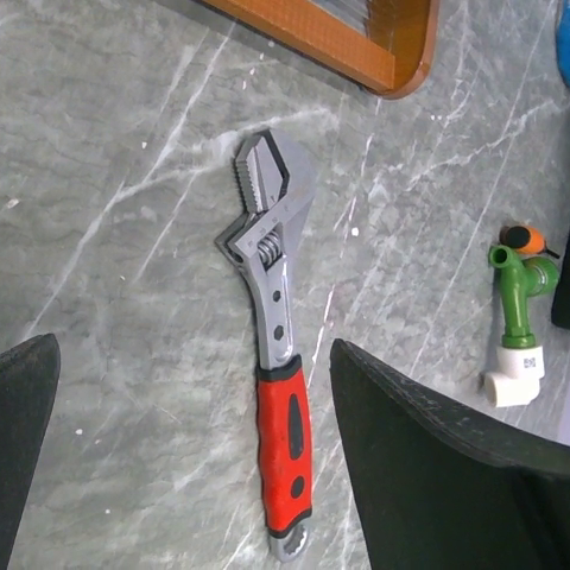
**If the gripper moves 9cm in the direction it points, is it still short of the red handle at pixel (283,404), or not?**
no

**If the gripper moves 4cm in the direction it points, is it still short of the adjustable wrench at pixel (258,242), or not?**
yes

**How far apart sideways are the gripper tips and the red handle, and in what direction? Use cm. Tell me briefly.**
About 4cm to the right, I think.

